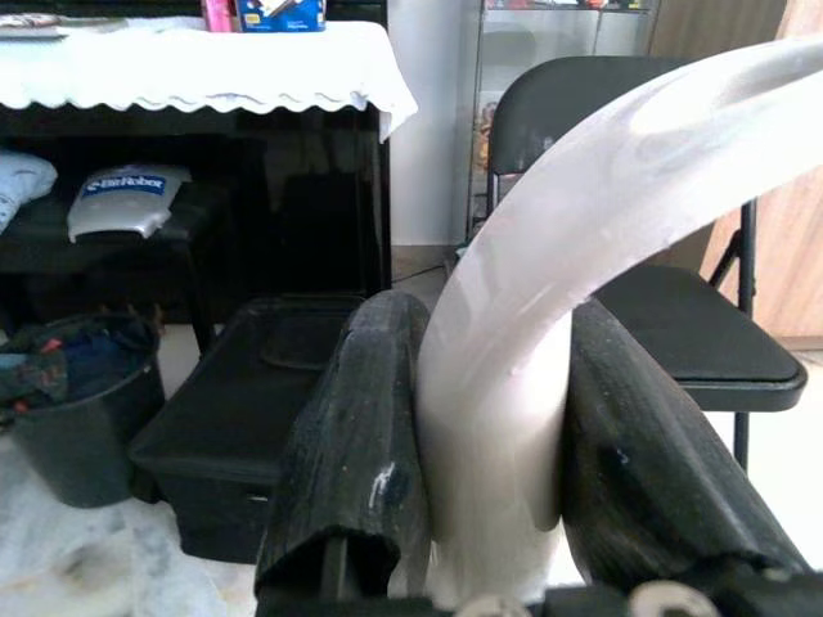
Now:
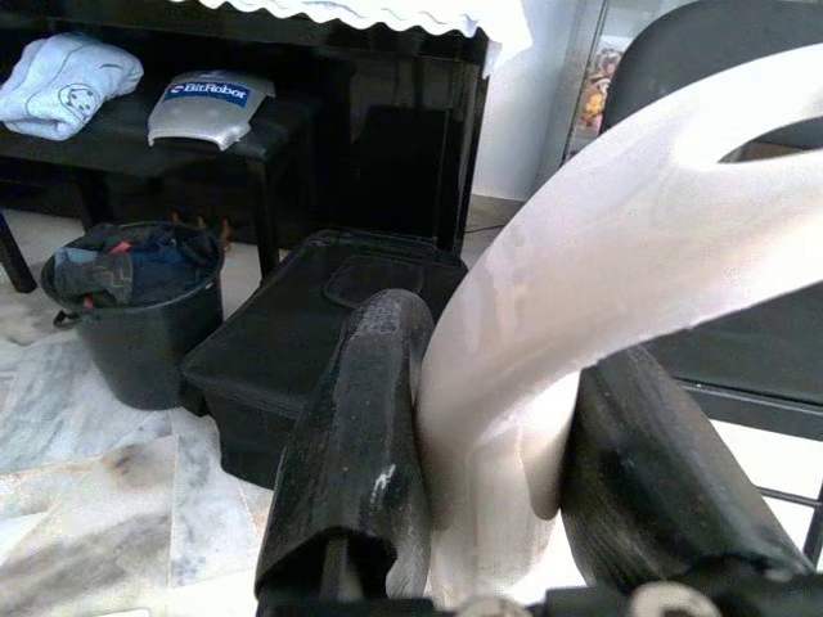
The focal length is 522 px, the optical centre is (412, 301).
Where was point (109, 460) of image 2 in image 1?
[59, 568]
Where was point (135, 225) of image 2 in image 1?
[63, 322]
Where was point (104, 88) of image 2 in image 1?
[18, 193]
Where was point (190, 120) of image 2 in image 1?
[110, 213]
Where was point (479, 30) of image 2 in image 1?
[368, 103]
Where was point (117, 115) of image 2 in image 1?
[34, 217]
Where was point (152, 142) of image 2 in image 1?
[74, 239]
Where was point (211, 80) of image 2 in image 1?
[127, 174]
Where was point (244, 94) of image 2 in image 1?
[161, 183]
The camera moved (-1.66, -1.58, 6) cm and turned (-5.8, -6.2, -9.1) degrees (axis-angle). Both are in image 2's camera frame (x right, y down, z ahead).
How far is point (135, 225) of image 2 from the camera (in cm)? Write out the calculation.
Match in image 1: (63, 322)
Lens distortion: small
With the camera's turn undone = (63, 322) rotated by (5.8, 6.2, 9.1) degrees = (143, 222)
Shift in x = 143 - 135 = 8 px, too small to triangulate
Depth ~ 95.8 cm
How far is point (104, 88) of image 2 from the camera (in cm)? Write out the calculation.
Match in image 1: (18, 193)
Lens distortion: small
With the camera's turn undone = (18, 193) rotated by (5.8, 6.2, 9.1) degrees = (114, 91)
Shift in x = 114 - 104 = 10 px
Pixels from centre = 114 - 412 = -298 px
Depth = (focal length * move right - pixels from centre * move ahead) / shift = (522 * (-1.66) - (-298) * 6) / 10 = (-866.52 - (-1788)) / 10 = 921.48 / 10 = 92.1 cm
